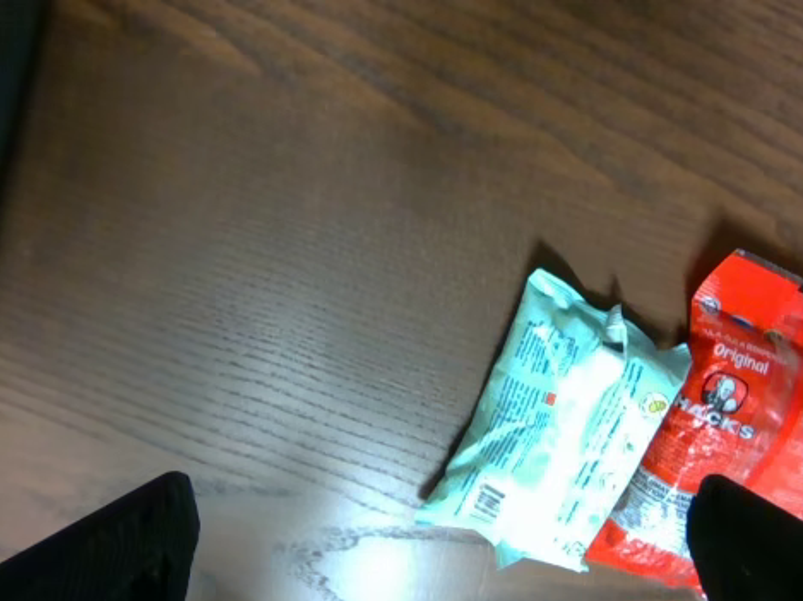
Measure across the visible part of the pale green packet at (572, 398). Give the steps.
Real size ~ 13.4 cm
Opposite edges: (497, 556), (617, 306)
Size in pixels = sqrt((617 - 497)**2 + (556 - 306)**2) = 277 px
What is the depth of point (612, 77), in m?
0.24
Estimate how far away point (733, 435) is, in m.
0.24
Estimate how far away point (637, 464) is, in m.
0.25
